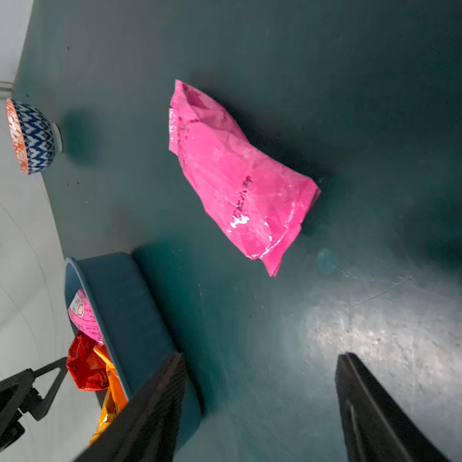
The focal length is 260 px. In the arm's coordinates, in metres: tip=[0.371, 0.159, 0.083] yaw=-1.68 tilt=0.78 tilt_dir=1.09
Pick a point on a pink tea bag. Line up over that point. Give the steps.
Pink tea bag: at (258, 198)
Going straight down, the gripper lands at: (333, 304)
Error right in the picture ≈ -0.033 m
Error up in the picture ≈ 0.056 m
Picture right, in the arm's axes = (cos(yaw), sin(yaw)) = (cos(-1.68), sin(-1.68)) = (-0.109, -0.994)
Picture up, in the arm's axes = (-sin(yaw), cos(yaw)) = (0.994, -0.109)
Move = error right × picture right + error up × picture up = -0.033 × (-0.109, -0.994) + 0.056 × (0.994, -0.109) = (0.059, 0.027) m
New position = tip + move = (0.371, 0.159) + (0.059, 0.027) = (0.430, 0.186) m
Length of the move = √(0.059² + 0.027²) = 0.065 m
Lined up already (within 0.02 m)? 0.065 ≥ 0.02, so no
